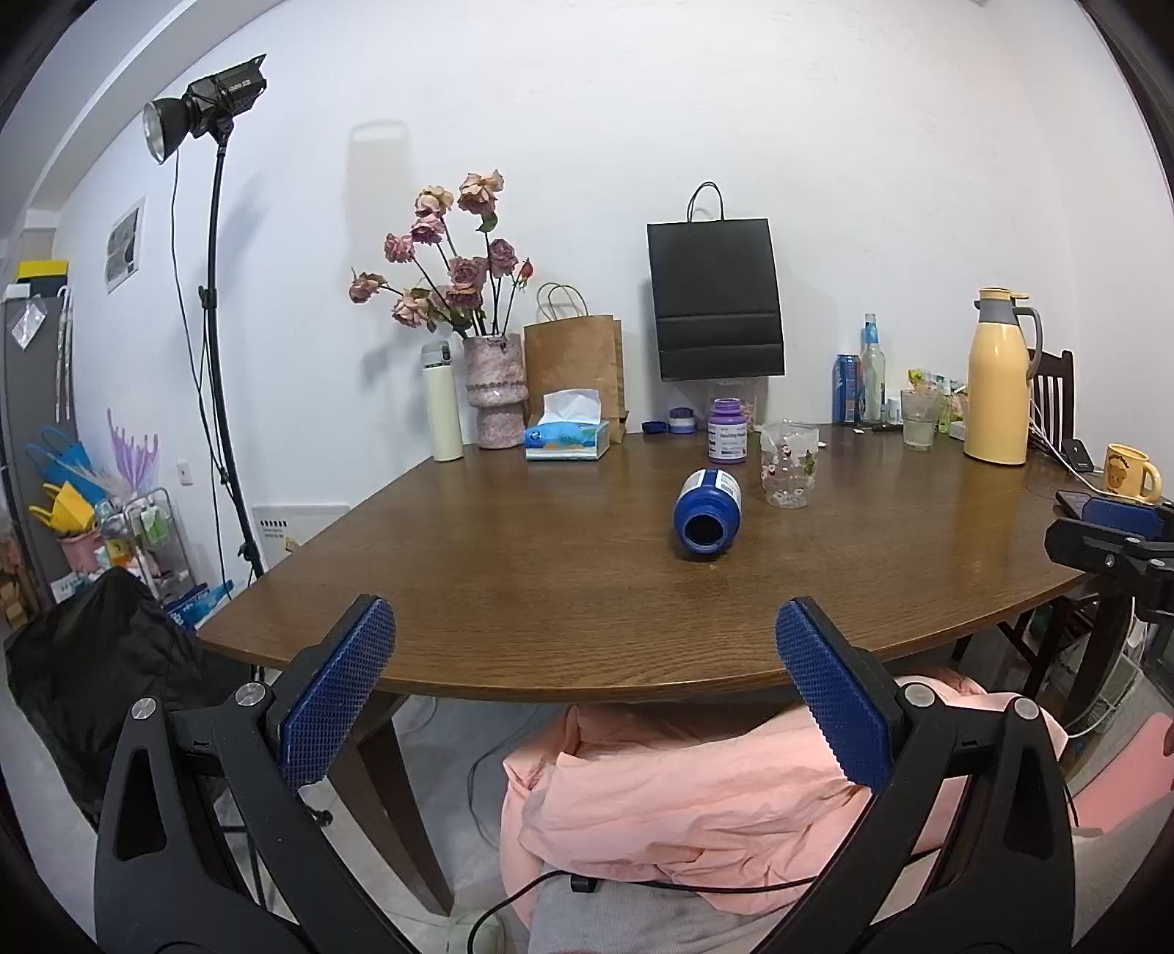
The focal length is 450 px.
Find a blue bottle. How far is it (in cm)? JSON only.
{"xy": [706, 514], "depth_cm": 37.8}
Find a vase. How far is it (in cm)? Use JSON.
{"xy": [495, 372], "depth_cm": 89.1}
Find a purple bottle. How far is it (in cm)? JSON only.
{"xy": [727, 419], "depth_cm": 68.0}
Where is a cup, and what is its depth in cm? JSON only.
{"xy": [919, 409], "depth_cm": 66.6}
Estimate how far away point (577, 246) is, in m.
0.918
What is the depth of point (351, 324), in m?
1.000
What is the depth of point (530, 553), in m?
0.444
